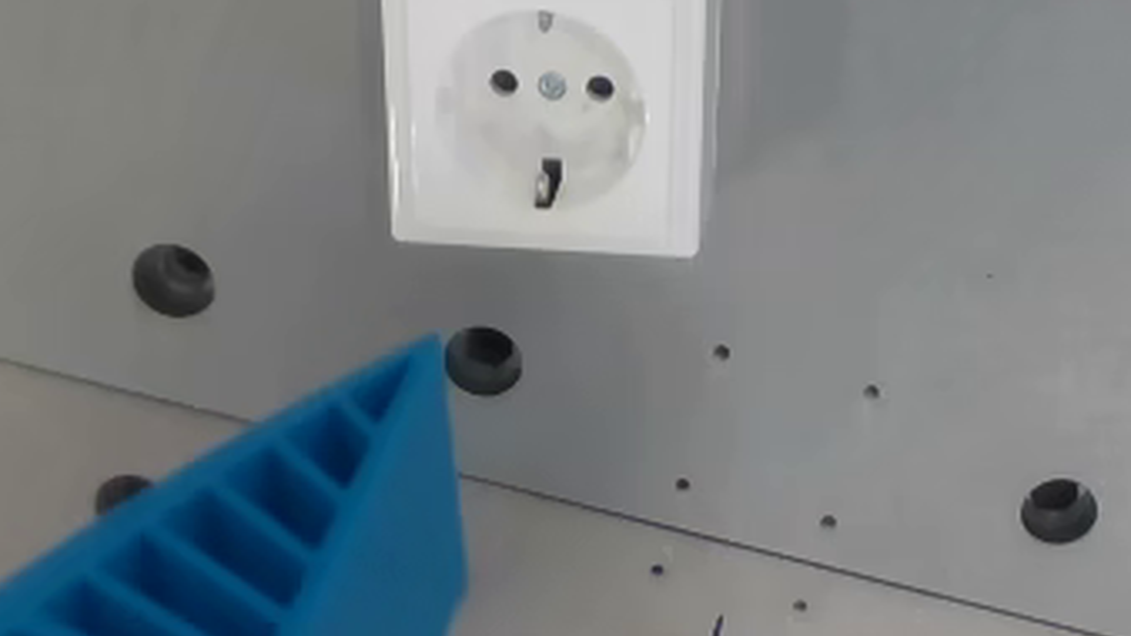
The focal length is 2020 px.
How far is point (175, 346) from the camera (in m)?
0.464
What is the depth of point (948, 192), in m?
0.448
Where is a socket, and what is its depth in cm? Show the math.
Position in the image: (550, 18)
Opposite edges: (387, 61), (718, 77)
Size in pixels = √((718 − 387)² + (77 − 61)²) = 331 px
True size ≈ 6.3 cm
Depth = focal length × true size ÷ size in pixels = 2020 × 6.3 ÷ 331 = 38.4 cm
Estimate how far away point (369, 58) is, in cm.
43.4
